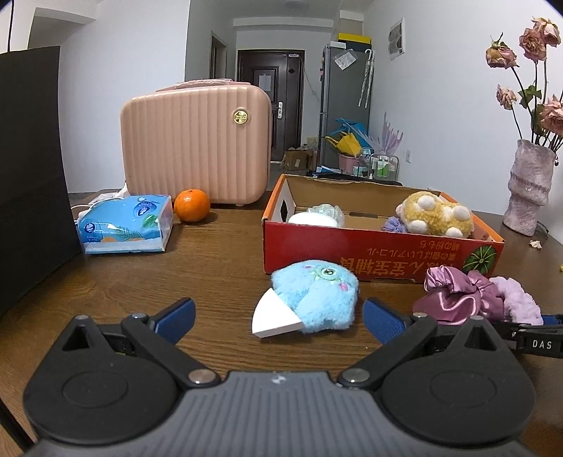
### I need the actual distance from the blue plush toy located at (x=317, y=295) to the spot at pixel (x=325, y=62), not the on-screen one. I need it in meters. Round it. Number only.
3.05

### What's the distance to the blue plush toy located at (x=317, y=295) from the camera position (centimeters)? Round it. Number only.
23

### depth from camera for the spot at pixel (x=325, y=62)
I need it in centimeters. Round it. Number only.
248

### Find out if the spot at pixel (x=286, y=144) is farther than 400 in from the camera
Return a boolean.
False

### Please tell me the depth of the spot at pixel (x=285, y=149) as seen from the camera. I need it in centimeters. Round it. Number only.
467

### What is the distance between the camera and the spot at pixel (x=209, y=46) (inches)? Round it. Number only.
104

